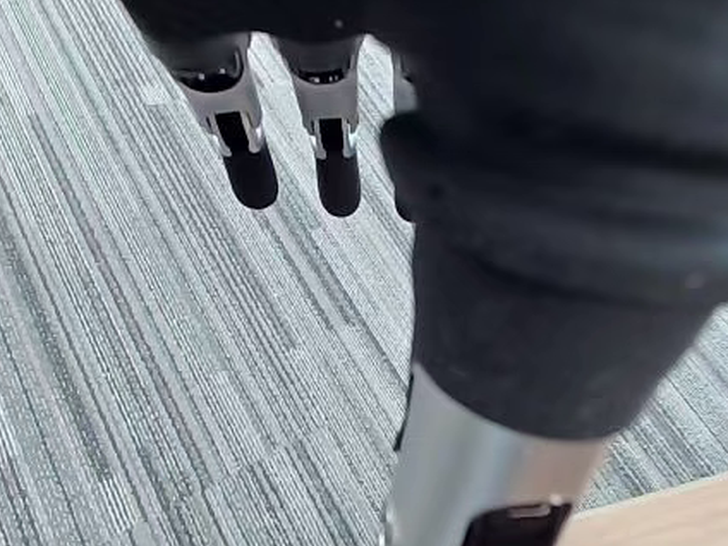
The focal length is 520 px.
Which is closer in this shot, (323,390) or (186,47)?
(186,47)

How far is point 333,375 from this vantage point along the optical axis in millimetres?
573

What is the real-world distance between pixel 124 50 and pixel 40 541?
61.8cm

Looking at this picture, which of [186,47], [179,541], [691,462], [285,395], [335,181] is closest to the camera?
[186,47]

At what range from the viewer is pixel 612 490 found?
59.3 cm

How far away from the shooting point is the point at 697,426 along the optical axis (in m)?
0.672

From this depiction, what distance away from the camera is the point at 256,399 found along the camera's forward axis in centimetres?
53.7

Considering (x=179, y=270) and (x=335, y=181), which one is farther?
(x=179, y=270)

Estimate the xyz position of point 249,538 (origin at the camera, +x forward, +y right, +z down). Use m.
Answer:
(0.468, -0.102, 0.239)

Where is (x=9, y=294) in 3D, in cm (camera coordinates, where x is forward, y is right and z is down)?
(53.8, -34.4, 2.2)

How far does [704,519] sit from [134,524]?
435 mm

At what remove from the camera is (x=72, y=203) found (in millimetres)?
610

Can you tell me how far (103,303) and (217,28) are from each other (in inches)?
21.51

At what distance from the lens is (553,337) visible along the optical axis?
0.146 feet

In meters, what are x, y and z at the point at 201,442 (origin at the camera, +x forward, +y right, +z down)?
(0.503, -0.153, 0.162)

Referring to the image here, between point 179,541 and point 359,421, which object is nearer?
point 179,541

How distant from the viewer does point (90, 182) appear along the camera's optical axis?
63.0 centimetres

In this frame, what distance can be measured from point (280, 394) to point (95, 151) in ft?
1.215

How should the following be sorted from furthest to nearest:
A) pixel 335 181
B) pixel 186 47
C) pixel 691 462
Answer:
1. pixel 691 462
2. pixel 335 181
3. pixel 186 47

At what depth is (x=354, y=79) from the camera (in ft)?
0.491

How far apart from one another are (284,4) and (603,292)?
0.160 ft

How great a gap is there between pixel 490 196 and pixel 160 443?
520 mm

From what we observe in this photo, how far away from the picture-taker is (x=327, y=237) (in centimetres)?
67.5
